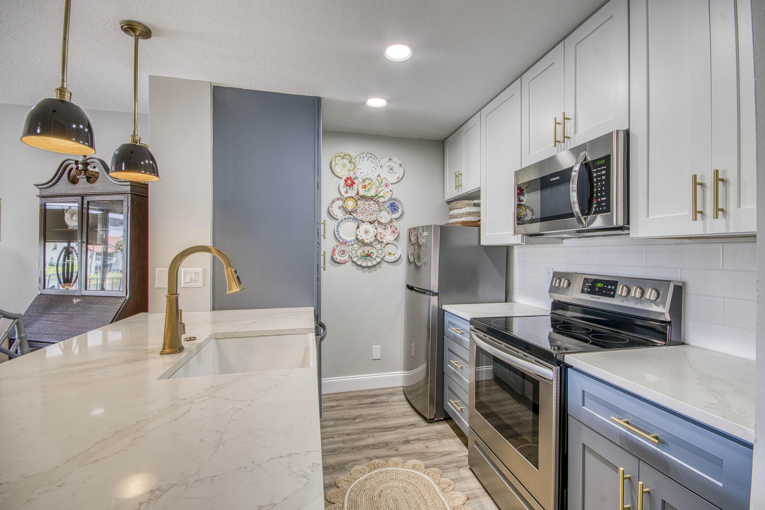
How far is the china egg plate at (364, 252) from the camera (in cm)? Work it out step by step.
Edges: (350, 253), (382, 253)
Real span: about 31.4 cm
Span in pixels = 382 - 350 = 32 px
Focal length: about 320 px
Distance from the camera = focal length * real span / span in pixels = 320 * 31.4 / 32 = 314.0 cm
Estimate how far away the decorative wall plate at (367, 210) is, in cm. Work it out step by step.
Edges: (351, 212), (379, 212)
Real span: about 26.1 cm
Span in pixels = 379 - 351 = 28 px
Distance from the camera = focal length * real span / span in pixels = 320 * 26.1 / 28 = 298.3 cm
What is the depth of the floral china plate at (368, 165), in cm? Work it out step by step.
Edges: (367, 152), (367, 177)
Real span: about 23.8 cm
Span in pixels = 177 - 152 = 25 px
Distance from the camera = focal length * real span / span in pixels = 320 * 23.8 / 25 = 304.6 cm
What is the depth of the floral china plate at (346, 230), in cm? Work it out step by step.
Edges: (350, 215), (343, 241)
Real span: about 25.9 cm
Span in pixels = sqrt((350 - 343)^2 + (241 - 215)^2) = 27 px
Distance from the camera = focal length * real span / span in pixels = 320 * 25.9 / 27 = 307.0 cm
